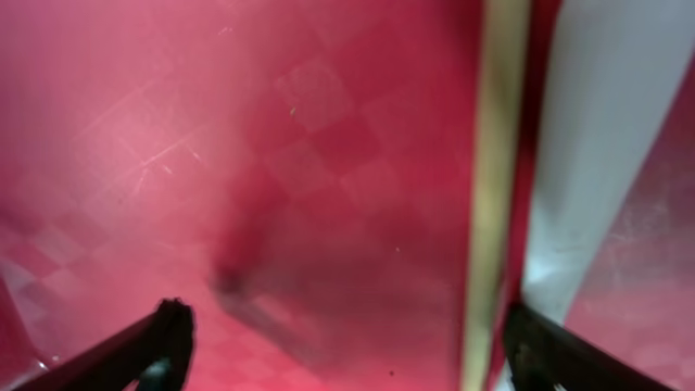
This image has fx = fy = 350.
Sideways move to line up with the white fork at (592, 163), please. 54 millimeters right
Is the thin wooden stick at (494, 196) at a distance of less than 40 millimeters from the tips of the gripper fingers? no
